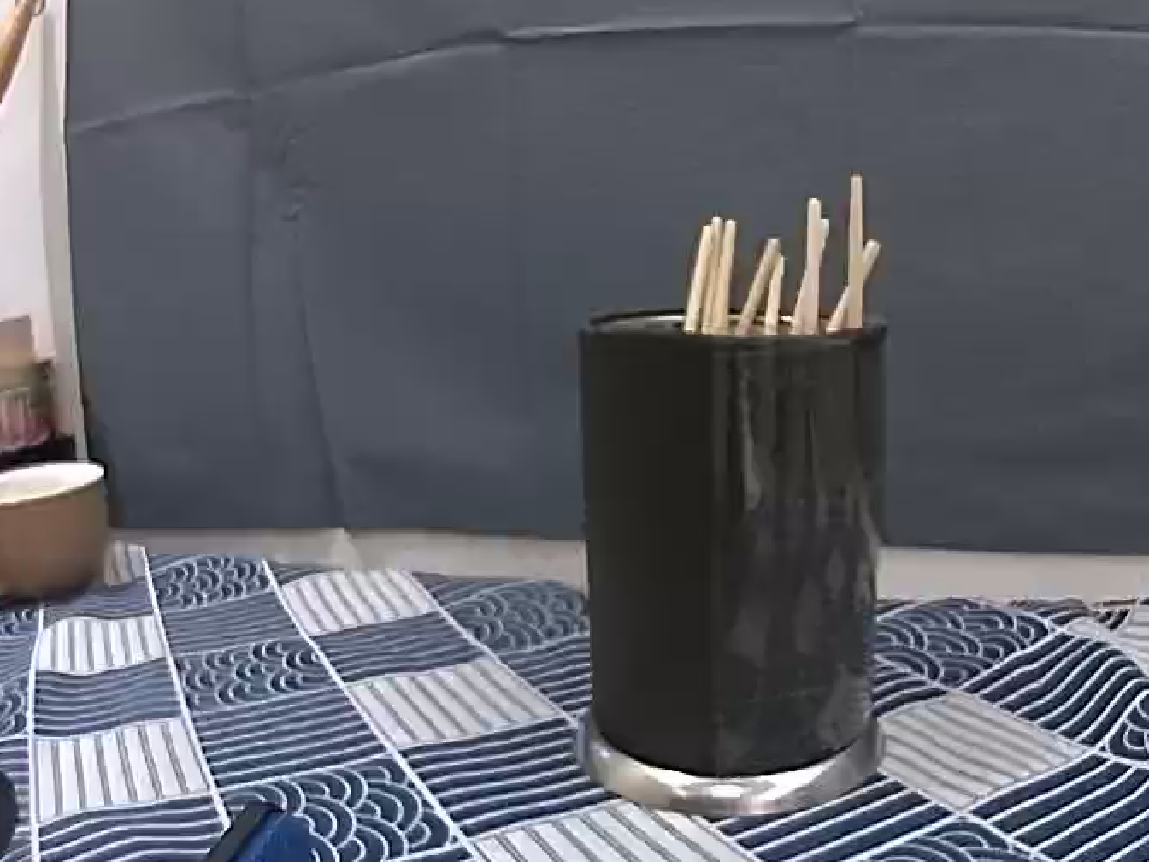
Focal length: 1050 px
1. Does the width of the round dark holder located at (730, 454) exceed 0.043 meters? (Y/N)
Y.
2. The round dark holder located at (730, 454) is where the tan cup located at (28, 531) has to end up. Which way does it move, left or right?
Right.
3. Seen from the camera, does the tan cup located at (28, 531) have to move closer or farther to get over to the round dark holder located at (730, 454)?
Closer.
